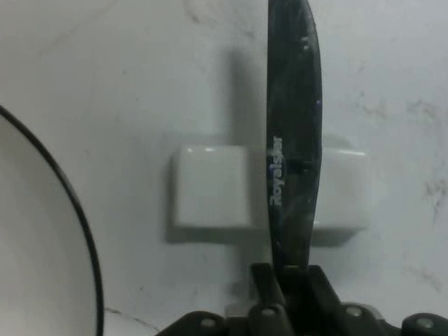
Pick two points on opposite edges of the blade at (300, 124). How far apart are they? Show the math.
True span ≈ 1.7 cm
Endpoints: (267, 124), (320, 124)
Span in pixels = 320 - 267 = 53 px
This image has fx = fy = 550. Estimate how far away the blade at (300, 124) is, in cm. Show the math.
Depth = focal length * true span / span in pixels = 550 * 1.7 / 53 = 17.6 cm
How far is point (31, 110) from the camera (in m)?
0.214
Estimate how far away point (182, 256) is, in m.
0.213
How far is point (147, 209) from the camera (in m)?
0.214
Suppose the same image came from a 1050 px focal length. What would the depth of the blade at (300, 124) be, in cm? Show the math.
Depth = focal length * true span / span in pixels = 1050 * 1.7 / 53 = 33.7 cm
